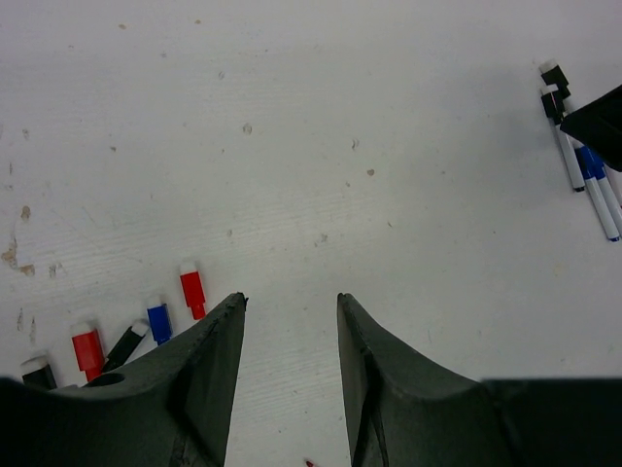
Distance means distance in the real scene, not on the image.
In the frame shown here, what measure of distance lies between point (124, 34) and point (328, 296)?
250 millimetres

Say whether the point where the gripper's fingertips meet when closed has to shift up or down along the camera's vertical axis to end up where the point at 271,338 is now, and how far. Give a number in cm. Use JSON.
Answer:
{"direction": "down", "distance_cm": 5.3}

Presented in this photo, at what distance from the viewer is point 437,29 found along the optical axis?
352 mm

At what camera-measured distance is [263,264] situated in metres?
0.292

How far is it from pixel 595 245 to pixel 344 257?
0.274 metres

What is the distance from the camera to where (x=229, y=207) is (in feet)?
0.945

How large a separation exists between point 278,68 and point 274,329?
8.19 inches

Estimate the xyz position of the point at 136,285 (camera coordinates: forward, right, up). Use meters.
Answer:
(0.267, -0.128, -0.035)

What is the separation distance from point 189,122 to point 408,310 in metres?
0.233

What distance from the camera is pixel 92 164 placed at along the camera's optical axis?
0.264 metres

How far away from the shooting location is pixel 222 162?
289 mm

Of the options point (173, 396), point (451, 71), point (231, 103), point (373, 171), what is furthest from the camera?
point (451, 71)

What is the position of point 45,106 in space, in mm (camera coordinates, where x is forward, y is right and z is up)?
(259, -188, 90)

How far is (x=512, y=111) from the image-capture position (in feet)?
1.210

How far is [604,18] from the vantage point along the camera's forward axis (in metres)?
0.412

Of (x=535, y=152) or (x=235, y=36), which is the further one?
(x=535, y=152)

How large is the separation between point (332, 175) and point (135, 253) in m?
0.161

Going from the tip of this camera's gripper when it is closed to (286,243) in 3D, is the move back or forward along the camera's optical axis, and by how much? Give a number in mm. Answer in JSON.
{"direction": "forward", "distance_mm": 150}

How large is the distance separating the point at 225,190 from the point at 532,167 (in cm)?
29.5

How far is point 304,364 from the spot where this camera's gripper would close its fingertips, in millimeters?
165

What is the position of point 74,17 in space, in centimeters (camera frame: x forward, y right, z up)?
(26.8, -17.4, 15.6)

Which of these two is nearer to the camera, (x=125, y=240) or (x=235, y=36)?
(x=125, y=240)

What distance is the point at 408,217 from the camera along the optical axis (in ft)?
1.079

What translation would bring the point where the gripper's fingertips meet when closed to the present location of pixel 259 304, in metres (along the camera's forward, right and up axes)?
(0.141, -0.035, -0.027)

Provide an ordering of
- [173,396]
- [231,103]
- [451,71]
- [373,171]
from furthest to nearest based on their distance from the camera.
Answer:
1. [451,71]
2. [373,171]
3. [231,103]
4. [173,396]

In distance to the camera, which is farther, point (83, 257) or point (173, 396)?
point (83, 257)

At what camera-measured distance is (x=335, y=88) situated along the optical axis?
319 mm
